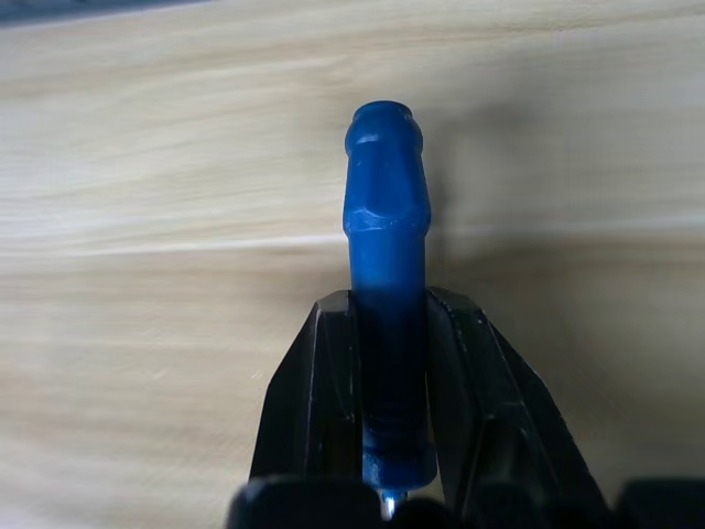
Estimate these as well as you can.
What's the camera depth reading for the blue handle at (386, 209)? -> 3.5 inches
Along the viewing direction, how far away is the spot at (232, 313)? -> 5.1 inches
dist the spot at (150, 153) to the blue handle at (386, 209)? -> 4.2 inches
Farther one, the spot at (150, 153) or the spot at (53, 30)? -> the spot at (53, 30)
